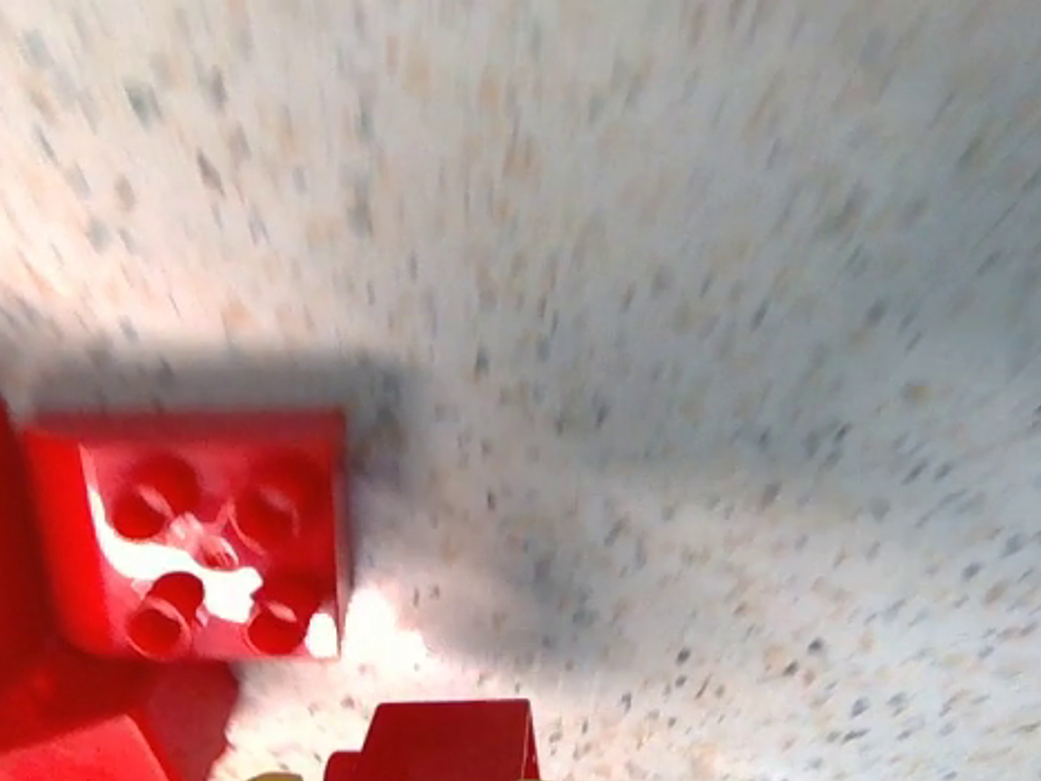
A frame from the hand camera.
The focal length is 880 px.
Query: How far should the jaws open to grab the red lego located at (x=192, y=527)? Answer in centimeters. Just the number.
Result: 4.2
Query: How much is the distance from the red studded plastic brick located at (x=99, y=748) to the red lego located at (x=192, y=527)? Answer in centimeters. Just the number.
Result: 3.2
